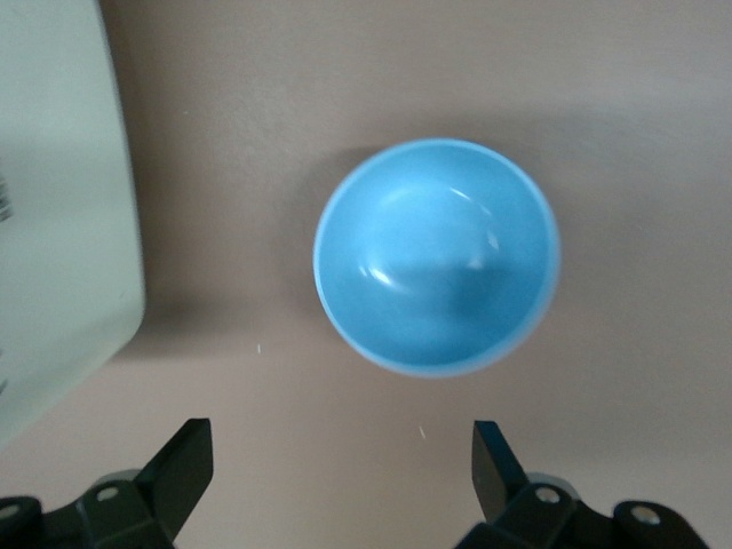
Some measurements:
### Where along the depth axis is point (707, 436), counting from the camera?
33.7 cm

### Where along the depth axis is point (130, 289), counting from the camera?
25.8 cm

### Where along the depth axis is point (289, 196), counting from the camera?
28.1 cm

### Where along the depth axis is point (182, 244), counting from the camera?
28.9 cm

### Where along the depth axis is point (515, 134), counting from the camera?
27.3 cm

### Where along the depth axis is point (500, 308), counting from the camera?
27.7 cm

